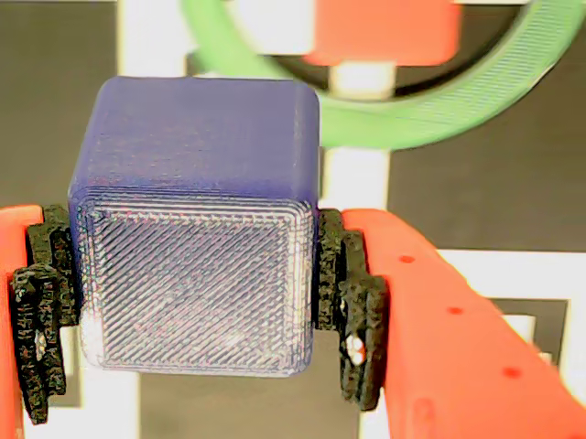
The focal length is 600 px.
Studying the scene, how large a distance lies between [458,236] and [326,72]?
66 mm

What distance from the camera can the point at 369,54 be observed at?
173 millimetres

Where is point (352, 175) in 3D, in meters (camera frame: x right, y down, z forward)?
(0.012, -0.013, 0.184)

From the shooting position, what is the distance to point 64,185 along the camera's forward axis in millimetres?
189

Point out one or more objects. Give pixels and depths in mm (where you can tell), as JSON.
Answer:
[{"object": "blue cube", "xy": [194, 274]}, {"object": "red cube", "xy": [385, 32], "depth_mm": 171}]

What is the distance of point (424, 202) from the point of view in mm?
188

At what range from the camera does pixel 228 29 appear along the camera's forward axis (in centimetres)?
17.2

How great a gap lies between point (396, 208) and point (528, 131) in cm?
4.7

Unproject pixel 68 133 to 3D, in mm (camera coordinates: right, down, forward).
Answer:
(-77, -26, 183)

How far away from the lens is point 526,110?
0.584ft

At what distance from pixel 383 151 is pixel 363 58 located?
1.12 inches

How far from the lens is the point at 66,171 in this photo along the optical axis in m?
0.187

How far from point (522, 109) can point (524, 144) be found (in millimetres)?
11

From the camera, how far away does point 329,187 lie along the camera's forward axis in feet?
0.609

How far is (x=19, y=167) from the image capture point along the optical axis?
7.38 inches
